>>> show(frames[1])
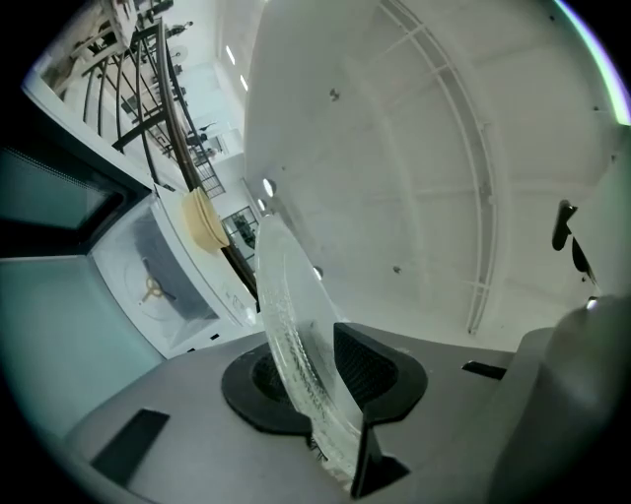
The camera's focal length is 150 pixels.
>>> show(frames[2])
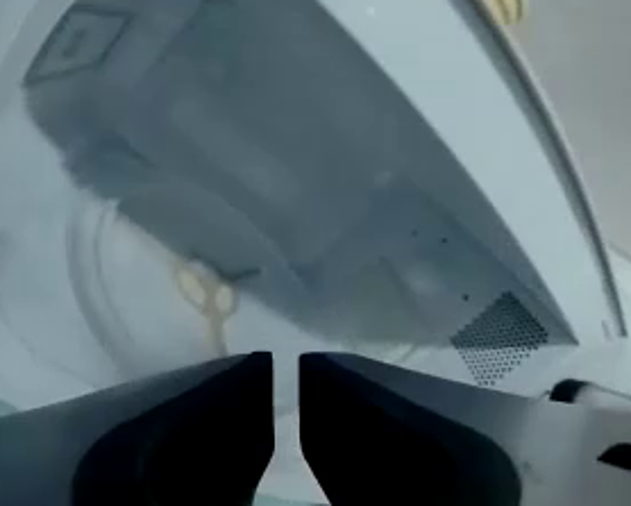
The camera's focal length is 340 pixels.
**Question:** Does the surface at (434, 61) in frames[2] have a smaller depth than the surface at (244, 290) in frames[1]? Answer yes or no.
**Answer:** yes

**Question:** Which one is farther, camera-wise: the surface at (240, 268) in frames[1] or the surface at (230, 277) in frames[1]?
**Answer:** the surface at (240, 268) in frames[1]

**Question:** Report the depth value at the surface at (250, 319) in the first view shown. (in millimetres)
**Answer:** roughly 390 millimeters

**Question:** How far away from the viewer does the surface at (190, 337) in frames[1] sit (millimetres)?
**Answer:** roughly 259 millimeters

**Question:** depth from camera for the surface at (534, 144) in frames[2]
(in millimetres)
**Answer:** roughly 87 millimeters

